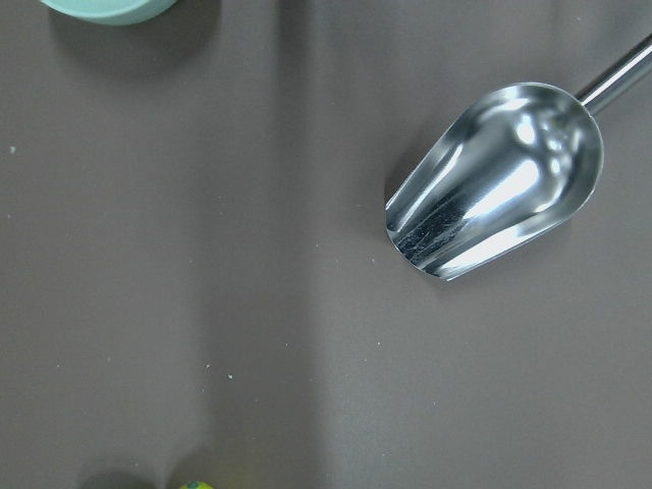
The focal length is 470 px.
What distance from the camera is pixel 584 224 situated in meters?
0.34

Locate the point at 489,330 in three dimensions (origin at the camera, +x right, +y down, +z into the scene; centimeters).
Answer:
(12.0, 6.5, 35.0)

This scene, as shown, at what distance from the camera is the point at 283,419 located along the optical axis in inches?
14.42

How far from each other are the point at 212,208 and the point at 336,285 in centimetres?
11.2

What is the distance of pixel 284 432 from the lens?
1.203ft

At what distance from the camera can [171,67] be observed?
357mm

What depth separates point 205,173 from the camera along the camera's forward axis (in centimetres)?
36.0

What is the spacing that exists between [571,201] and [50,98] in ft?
1.28

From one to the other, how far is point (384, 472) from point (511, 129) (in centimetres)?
26.9

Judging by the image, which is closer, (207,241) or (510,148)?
(510,148)

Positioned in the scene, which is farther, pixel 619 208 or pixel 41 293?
pixel 41 293

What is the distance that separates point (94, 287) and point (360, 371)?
21.8 centimetres

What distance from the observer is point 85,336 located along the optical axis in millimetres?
374

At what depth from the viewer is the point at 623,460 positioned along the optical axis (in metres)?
0.35

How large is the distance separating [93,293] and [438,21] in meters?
0.33

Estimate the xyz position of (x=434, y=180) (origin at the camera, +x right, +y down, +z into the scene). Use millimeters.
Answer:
(74, -43, 325)

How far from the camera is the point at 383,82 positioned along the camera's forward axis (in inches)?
13.61

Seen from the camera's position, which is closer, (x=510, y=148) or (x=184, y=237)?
(x=510, y=148)

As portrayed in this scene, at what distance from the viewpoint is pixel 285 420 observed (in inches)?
14.41

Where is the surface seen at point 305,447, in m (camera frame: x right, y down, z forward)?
(-0.017, 0.159, 0.366)

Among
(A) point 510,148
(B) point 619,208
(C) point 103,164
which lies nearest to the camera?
(A) point 510,148

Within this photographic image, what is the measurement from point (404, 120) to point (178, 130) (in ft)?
0.56

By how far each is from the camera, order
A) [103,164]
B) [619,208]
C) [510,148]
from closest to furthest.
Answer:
[510,148], [619,208], [103,164]
